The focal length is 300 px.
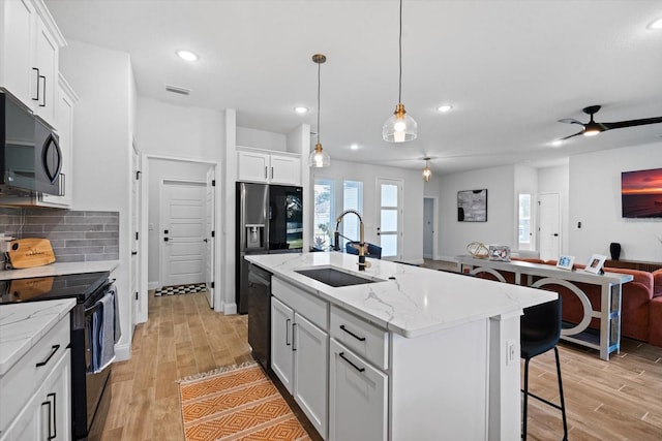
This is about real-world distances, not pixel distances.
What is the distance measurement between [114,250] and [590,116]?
5685 mm

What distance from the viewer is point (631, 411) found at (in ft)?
6.66

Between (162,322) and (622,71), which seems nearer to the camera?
(622,71)

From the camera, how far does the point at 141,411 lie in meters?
2.02

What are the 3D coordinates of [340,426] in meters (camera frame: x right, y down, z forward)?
(0.05, 0.97, 1.44)

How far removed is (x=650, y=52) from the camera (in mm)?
2531

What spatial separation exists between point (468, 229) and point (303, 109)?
646cm

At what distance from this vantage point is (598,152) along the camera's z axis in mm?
5867

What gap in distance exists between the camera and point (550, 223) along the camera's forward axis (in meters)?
7.81

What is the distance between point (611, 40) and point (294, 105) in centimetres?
302

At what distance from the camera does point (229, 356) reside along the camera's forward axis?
283 centimetres

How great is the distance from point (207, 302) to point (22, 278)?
2.89 meters

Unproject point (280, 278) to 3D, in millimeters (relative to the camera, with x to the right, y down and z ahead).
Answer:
(-353, 408, 2146)

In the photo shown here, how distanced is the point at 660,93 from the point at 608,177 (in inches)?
115

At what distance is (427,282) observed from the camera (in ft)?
5.89

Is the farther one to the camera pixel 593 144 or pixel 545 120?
pixel 593 144

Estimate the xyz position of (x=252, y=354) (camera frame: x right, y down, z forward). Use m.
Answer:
(-0.71, 1.23, 2.79)

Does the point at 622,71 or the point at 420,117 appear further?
the point at 420,117

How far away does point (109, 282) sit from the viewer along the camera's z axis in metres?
2.07

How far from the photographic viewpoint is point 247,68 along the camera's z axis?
9.64 feet

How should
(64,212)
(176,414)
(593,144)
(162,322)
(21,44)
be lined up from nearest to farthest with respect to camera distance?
(21,44) → (176,414) → (64,212) → (162,322) → (593,144)

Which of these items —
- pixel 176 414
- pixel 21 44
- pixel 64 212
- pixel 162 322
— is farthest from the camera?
pixel 162 322

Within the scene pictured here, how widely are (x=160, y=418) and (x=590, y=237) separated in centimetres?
731
